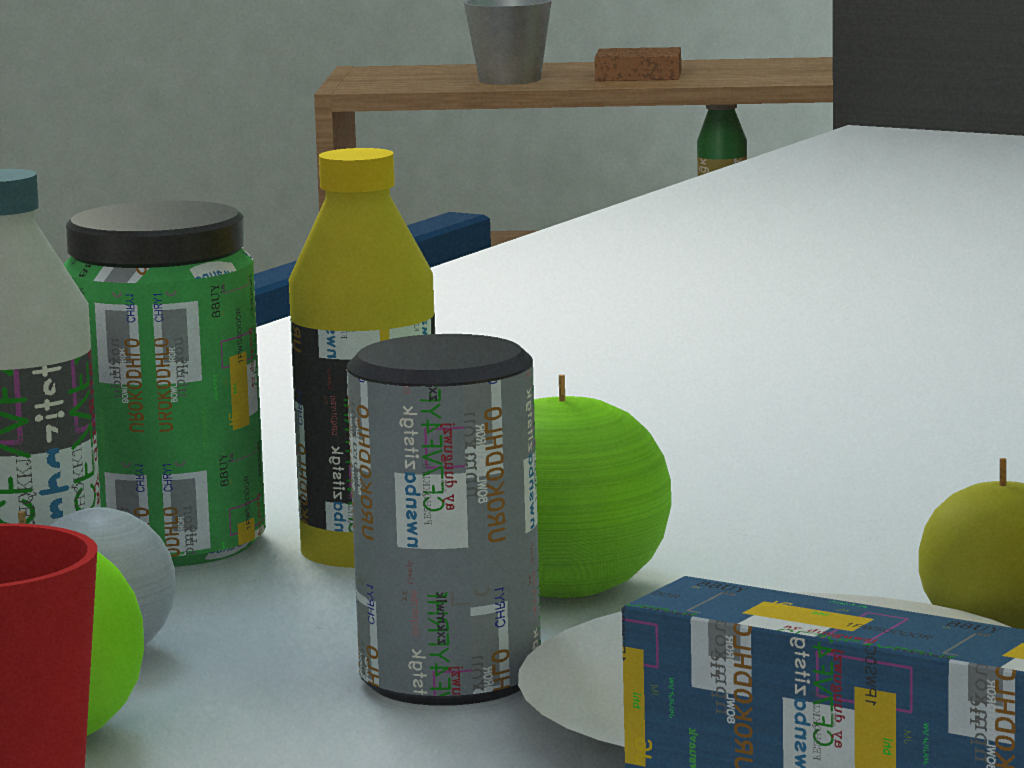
Prompt: From this vantage point, how far off is the jar seen at (174, 370)? Tell me briefly.
Response: Depth: 4.4 feet.

Prompt: Distance between the point at (240, 202) and the can seen at (444, 516) please
Tell me briefly.
Response: Approximately 14.0 feet.

Prompt: What is the distance between the camera and the point at (653, 633)? Answer in a sentence.
Response: Its depth is about 3.3 feet.

Prompt: how far away is the can seen at (444, 516) from the camera in this shot
Tell me briefly.
Response: 3.8 feet from the camera.

Prompt: how far apart the point at (254, 753) and the jar seen at (174, 370)
Answer in a sentence.
Response: I get 0.8 feet.

Prompt: Tell me the distance between the camera and the point at (993, 6). Tell me briefly.
Response: Estimated at 7.7 feet.

